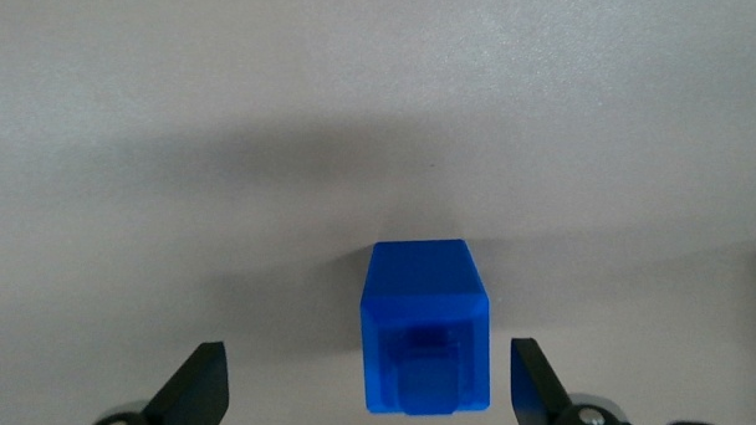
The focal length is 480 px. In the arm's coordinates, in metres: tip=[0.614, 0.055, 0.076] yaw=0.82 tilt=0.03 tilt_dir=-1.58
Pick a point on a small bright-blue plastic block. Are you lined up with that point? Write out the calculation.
Small bright-blue plastic block: at (424, 308)
Where the gripper would land: (377, 312)
Gap right in the picture ≈ 0.018 m
Gap up in the picture ≈ 0.002 m
Picture right, in the arm's axes = (cos(yaw), sin(yaw)) = (cos(0.82), sin(0.82)) = (0.682, 0.731)
Picture up, in the arm's axes = (-sin(yaw), cos(yaw)) = (-0.731, 0.682)
Move = gap right × picture right + gap up × picture up = 0.018 × (0.682, 0.731) + 0.002 × (-0.731, 0.682) = (0.011, 0.015) m
New position = tip + move = (0.614, 0.055) + (0.011, 0.015) = (0.625, 0.070) m
Length of the move = √(0.011² + 0.015²) = 0.019 m
Lined up (within 0.02 m)? 0.019 < 0.02, so yes
